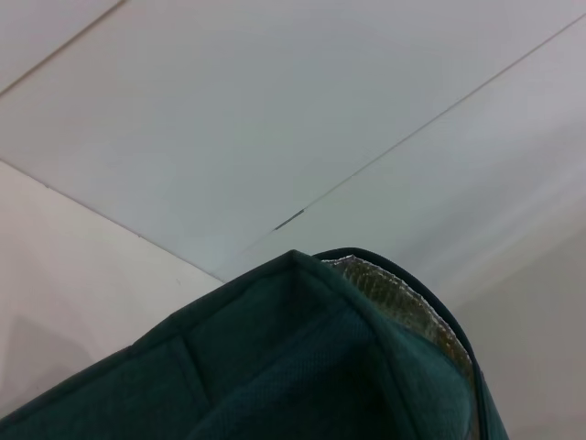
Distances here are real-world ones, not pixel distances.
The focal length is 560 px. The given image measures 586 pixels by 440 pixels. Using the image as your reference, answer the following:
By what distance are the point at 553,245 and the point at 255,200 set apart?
45.81 inches

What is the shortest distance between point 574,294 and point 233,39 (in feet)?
4.704

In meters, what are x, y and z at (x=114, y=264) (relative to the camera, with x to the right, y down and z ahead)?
(-0.149, 0.036, 0.485)

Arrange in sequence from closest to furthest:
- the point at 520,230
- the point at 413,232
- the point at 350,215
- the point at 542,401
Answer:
the point at 350,215
the point at 413,232
the point at 520,230
the point at 542,401

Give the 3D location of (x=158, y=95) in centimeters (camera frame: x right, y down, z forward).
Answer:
(-9.9, -9.8, 43.3)

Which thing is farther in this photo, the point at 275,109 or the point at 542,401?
the point at 542,401

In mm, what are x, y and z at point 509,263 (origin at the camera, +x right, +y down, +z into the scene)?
(566, 104, 1430)

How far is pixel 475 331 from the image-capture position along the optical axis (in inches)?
60.99

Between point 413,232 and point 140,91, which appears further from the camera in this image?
point 413,232

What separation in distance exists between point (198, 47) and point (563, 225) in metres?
1.212

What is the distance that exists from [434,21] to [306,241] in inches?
13.51

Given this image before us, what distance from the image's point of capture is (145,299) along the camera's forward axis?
498 mm

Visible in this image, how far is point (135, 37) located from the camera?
1.254 feet

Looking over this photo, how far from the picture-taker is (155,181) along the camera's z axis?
0.516 meters

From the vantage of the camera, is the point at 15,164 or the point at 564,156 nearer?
the point at 15,164

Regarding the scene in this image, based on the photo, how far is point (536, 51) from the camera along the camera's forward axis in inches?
25.31

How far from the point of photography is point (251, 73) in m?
0.459

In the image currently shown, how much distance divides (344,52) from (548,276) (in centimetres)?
129.6

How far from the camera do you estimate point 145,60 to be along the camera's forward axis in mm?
400

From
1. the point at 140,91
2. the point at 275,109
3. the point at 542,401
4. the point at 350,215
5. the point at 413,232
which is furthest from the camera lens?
the point at 542,401

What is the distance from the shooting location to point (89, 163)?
1.505 ft

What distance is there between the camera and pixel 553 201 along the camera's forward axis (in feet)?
3.801

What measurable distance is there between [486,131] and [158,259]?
459 millimetres
